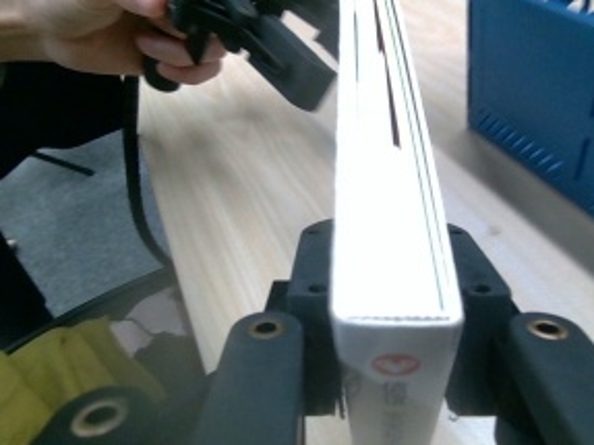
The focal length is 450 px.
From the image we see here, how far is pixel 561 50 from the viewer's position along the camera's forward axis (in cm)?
17.4

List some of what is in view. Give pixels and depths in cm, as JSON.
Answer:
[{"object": "book", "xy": [385, 189], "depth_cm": 7.6}]

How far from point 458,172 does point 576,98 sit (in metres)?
0.076

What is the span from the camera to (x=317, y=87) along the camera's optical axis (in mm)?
194

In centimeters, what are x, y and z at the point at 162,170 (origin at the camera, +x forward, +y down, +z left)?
(32.3, -3.6, 9.2)

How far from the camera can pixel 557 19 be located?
0.557 ft

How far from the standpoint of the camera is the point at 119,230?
151.0 cm

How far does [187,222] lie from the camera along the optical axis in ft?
0.912

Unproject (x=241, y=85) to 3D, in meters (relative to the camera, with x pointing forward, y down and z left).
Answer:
(0.378, -0.112, 0.045)

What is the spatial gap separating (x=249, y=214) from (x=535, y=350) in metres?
0.218

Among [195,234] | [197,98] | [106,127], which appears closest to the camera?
[195,234]

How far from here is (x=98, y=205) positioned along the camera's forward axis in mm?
1631

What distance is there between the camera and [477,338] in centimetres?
7.3

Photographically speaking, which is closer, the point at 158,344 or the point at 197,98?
the point at 158,344

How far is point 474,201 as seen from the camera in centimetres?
22.8

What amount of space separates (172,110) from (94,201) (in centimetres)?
141.7

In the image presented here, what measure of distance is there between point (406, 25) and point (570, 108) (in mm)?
234

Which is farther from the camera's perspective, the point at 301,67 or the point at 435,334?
the point at 301,67
